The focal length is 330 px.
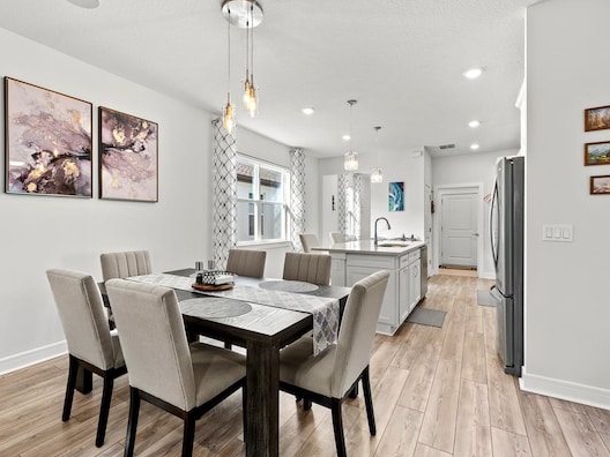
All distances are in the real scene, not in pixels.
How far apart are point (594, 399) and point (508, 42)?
2.64 metres

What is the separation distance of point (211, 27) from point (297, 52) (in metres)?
0.72

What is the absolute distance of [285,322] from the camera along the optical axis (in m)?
1.54

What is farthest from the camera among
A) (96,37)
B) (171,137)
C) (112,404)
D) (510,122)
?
(510,122)

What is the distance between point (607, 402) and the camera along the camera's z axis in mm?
2167

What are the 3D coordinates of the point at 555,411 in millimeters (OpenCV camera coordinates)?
(1562, 1147, 2132)

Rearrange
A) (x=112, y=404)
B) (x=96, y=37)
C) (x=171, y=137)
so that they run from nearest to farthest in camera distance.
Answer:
(x=112, y=404), (x=96, y=37), (x=171, y=137)

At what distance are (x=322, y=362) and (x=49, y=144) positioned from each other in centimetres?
280

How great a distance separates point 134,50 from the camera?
8.97 feet

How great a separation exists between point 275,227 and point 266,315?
450 cm

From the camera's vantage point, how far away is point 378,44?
8.74ft

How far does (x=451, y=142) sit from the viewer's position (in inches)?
233

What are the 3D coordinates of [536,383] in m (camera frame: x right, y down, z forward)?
(1.60, 1.07, 2.35)

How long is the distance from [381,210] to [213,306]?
5441 mm

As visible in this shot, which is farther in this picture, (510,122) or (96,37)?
(510,122)

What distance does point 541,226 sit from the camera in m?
2.32

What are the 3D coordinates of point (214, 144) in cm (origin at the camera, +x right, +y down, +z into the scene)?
(-121, -111, 432)

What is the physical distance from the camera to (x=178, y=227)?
392 cm

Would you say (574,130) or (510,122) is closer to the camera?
(574,130)

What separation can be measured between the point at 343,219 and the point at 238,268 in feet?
14.2

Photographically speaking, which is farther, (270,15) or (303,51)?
(303,51)

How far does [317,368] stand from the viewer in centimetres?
163

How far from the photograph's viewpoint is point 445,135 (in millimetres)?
5459
